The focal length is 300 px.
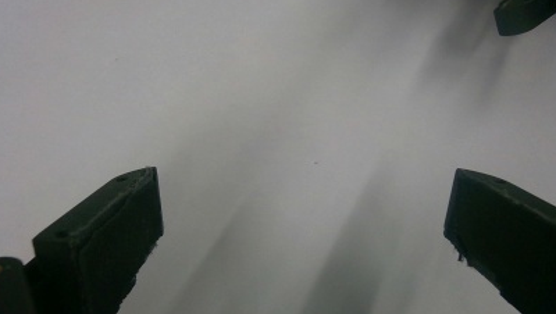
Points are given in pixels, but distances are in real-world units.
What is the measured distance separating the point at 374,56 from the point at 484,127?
0.07 m

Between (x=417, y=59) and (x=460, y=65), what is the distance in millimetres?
25

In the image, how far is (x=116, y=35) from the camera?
179 mm

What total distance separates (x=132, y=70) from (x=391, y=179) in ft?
0.48

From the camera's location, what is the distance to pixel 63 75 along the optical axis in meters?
0.16

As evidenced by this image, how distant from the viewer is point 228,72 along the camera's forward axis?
0.17 meters

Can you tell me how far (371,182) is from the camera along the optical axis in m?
0.14

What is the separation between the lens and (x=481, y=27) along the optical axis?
7.68 inches

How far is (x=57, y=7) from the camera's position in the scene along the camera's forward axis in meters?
0.19

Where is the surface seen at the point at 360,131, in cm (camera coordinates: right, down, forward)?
(4.2, -1.3, 15.3)

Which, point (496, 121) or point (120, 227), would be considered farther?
point (496, 121)

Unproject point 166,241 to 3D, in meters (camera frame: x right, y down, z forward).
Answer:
(-0.046, 0.035, 0.123)

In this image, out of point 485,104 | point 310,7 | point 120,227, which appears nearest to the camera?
point 120,227

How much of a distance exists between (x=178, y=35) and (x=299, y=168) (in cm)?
11.2

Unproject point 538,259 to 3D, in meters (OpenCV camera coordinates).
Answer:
(0.055, 0.022, 0.063)

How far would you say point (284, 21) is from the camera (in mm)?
190

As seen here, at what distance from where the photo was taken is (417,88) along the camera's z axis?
0.552 feet

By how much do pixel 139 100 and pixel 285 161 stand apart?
0.08 m

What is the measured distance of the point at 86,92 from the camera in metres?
0.16

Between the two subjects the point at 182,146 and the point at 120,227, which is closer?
the point at 120,227

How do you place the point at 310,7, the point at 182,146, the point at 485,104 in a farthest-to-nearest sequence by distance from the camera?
the point at 310,7, the point at 485,104, the point at 182,146

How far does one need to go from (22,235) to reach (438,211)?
177mm
